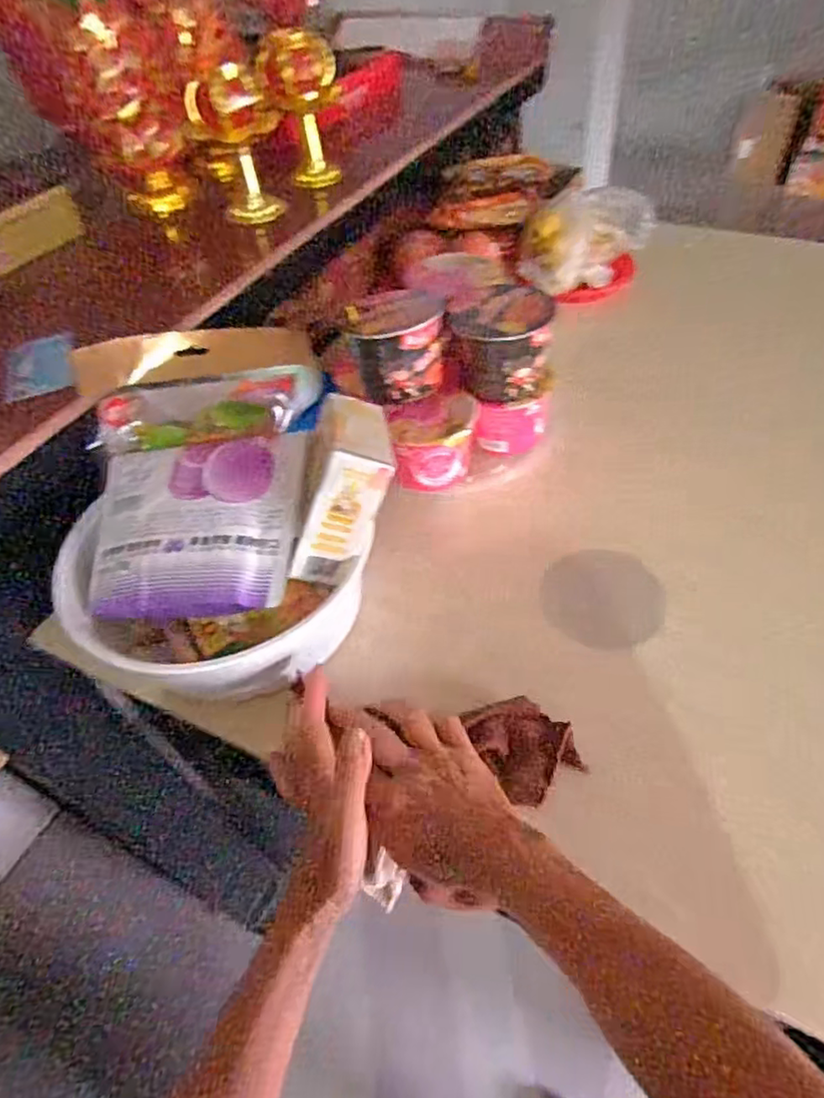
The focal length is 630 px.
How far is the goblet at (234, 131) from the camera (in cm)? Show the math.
Endpoints: (210, 69), (278, 218)
Real size ≈ 17.7 cm
Apparent size = √((278 - 210)² + (218 - 69)²) = 164 px
Depth = focal length · real size / apparent size = 630 · 17.7 / 164 = 68.0 cm
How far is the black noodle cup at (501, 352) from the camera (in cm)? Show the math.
Endpoints: (503, 285), (503, 405)
Real size ≈ 11.4 cm
Apparent size = 405 - 285 = 120 px
Depth = focal length · real size / apparent size = 630 · 11.4 / 120 = 59.9 cm
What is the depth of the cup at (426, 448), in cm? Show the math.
Endpoints: (438, 393), (438, 492)
Real size ≈ 9.7 cm
Apparent size = 492 - 393 = 99 px
Depth = focal length · real size / apparent size = 630 · 9.7 / 99 = 61.7 cm
